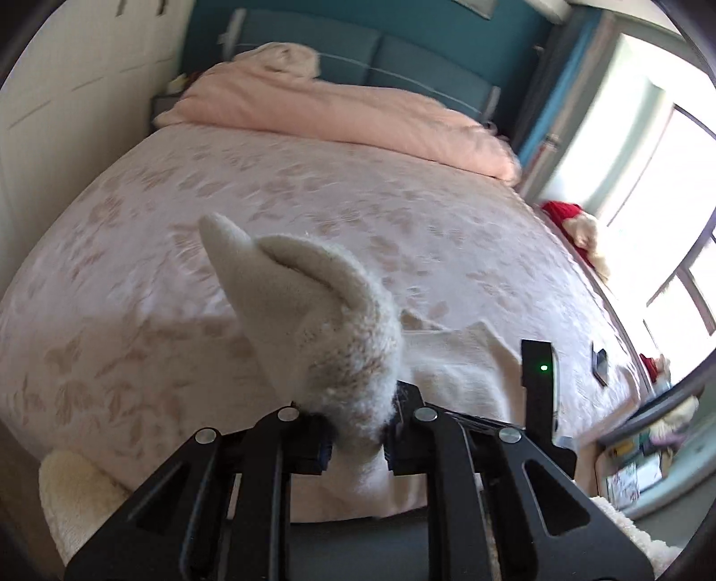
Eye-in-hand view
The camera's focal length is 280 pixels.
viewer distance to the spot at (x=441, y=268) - 55.6 centimeters
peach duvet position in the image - (x=340, y=112)
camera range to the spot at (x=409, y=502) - 22.5 centimeters
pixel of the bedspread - (x=134, y=277)
